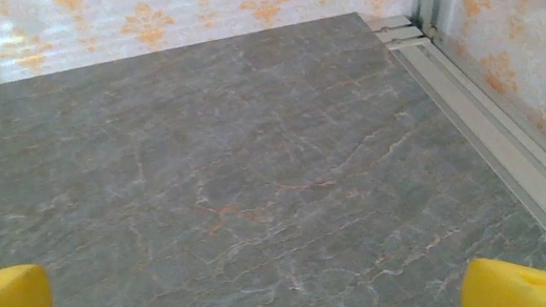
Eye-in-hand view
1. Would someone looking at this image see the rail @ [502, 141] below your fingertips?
no
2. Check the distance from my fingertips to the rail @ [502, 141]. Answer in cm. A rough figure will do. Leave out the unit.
34
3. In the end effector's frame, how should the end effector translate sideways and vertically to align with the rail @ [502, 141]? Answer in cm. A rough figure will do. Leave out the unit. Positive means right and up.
(21, -9)
